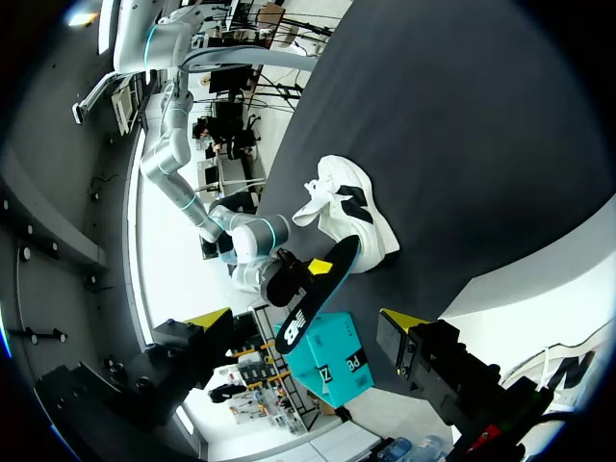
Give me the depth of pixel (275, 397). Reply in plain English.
I'd estimate 254.3 centimeters.

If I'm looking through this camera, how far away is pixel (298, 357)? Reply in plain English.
Maybe 83.3 centimeters.

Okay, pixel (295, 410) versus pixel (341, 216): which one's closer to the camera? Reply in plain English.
It looks like pixel (341, 216) is nearer.

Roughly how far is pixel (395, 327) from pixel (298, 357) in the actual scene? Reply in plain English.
~92.7 centimeters

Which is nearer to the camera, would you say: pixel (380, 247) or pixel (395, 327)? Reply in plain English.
Pixel (395, 327), I think.

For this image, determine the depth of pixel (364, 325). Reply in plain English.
52.7 centimeters from the camera.

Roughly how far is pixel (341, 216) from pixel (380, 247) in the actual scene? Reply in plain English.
Close to 9.8 centimeters.

